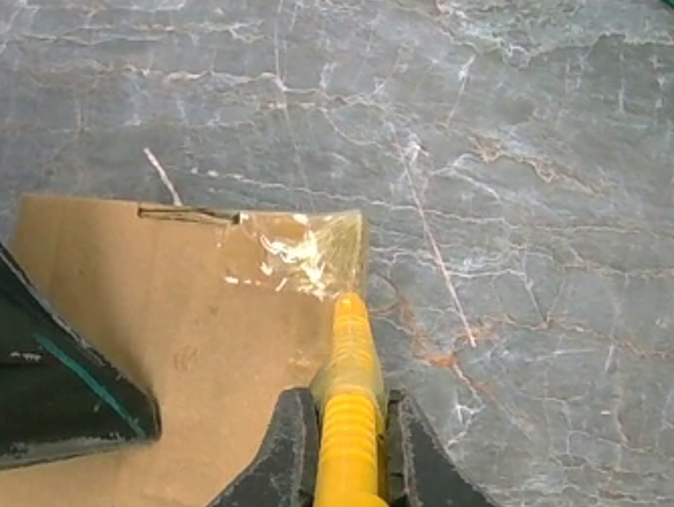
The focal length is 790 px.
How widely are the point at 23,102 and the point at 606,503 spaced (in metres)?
0.263

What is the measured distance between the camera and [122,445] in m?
0.204

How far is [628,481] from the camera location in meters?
0.264

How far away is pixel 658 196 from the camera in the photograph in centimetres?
29.9

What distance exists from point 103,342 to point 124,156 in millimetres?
106

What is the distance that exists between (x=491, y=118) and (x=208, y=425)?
6.62 inches

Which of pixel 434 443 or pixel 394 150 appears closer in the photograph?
pixel 434 443

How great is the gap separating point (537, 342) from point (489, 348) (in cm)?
1.8

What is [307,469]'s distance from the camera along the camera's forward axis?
0.106 meters

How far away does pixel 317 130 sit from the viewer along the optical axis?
30.9cm

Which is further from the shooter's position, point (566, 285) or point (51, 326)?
point (566, 285)

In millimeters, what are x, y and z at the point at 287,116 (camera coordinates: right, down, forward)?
(-19, -52, 312)

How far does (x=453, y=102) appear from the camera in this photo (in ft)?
1.027

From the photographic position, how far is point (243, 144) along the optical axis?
308 mm

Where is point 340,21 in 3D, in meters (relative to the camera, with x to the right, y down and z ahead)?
(0.002, -0.092, 0.325)

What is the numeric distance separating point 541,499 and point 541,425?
0.085ft

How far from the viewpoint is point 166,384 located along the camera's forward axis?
21.7 centimetres

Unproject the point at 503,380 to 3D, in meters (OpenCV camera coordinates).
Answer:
(0.059, 0.045, 0.277)

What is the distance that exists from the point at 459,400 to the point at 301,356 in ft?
0.264

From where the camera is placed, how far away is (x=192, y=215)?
233mm

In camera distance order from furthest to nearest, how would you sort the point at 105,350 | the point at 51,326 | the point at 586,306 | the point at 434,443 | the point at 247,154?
the point at 247,154
the point at 586,306
the point at 105,350
the point at 51,326
the point at 434,443

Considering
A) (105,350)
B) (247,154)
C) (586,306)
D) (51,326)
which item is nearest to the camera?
(51,326)

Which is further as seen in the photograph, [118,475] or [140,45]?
[140,45]
